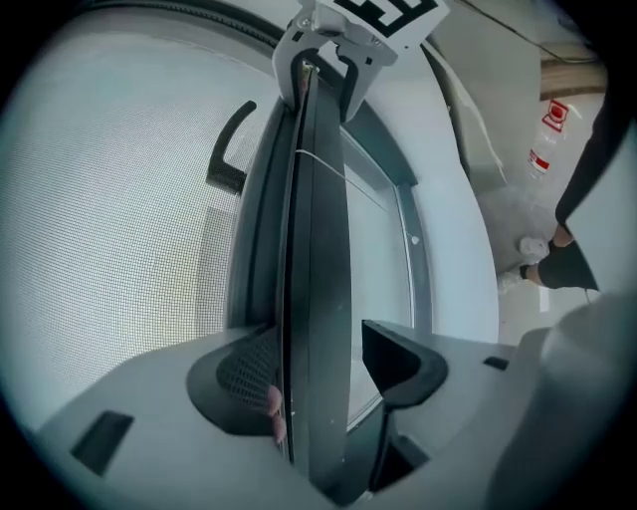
quick check: the surface at (190, 250) or the surface at (350, 352) closer to cam? Answer in a sentence. Answer: Out of the surface at (190, 250) and the surface at (350, 352), closest to the camera is the surface at (190, 250).
Depth to the surface at (367, 157), please. A rough figure will do. Answer in a sentence. Answer: From the lens, the surface at (367, 157) is about 562 millimetres away.
At what distance from the camera does the surface at (293, 139) appear? A rough figure will do. Answer in a sentence. Answer: From where the picture was taken, the surface at (293, 139) is about 118 millimetres away.
Which has the larger distance to the camera, the surface at (399, 231) or the surface at (208, 226)? Answer in a sentence. Answer: For the surface at (399, 231) versus the surface at (208, 226), the deeper object is the surface at (399, 231).
